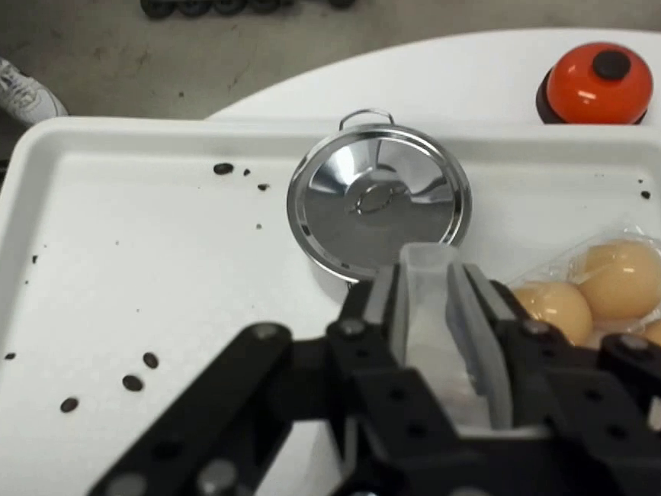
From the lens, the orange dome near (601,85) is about 0.37 m away.
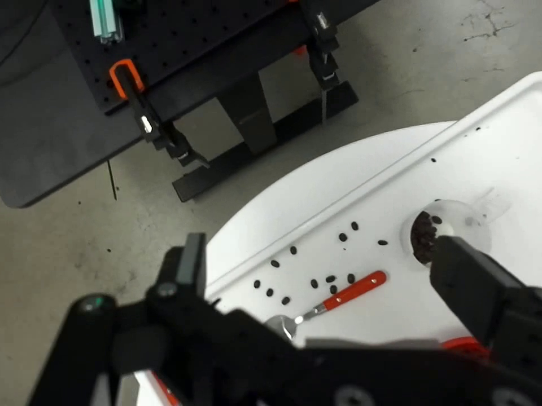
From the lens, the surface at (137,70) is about 0.46 m away.
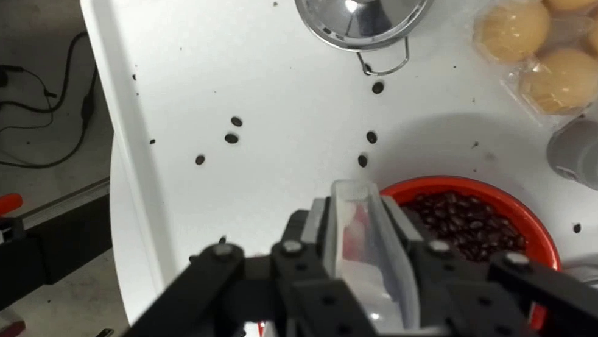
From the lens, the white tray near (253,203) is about 0.44 m away.
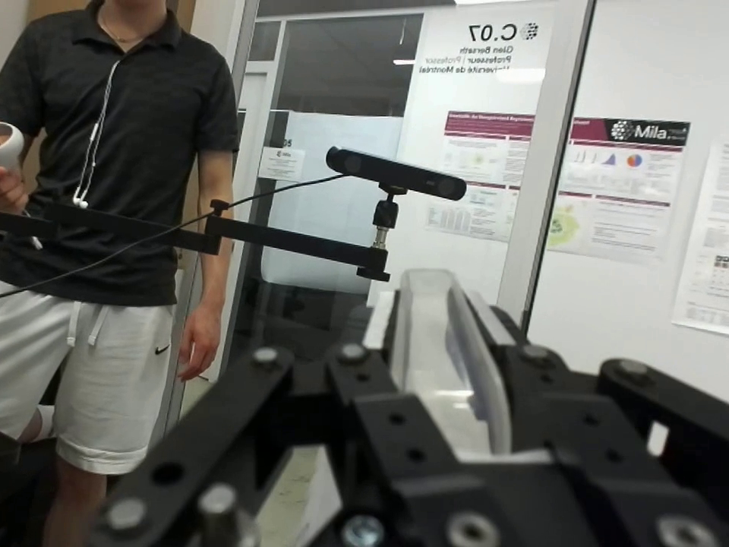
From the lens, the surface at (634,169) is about 2.37 m away.
